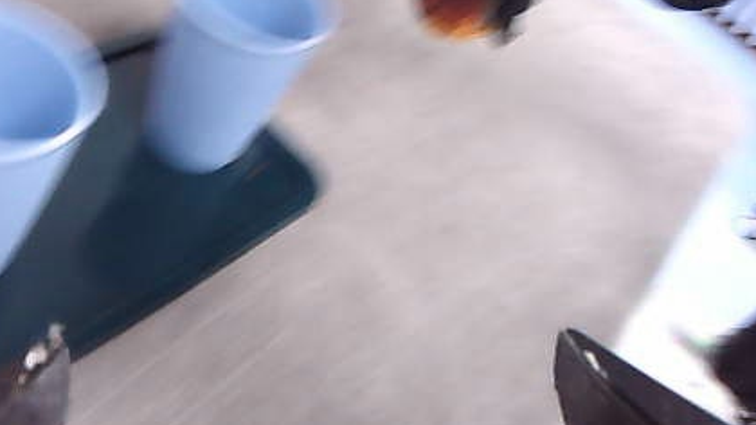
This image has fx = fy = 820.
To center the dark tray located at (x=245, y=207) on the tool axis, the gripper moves 0.041 m left and 0.125 m down.
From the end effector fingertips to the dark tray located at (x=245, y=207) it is 0.367 m.
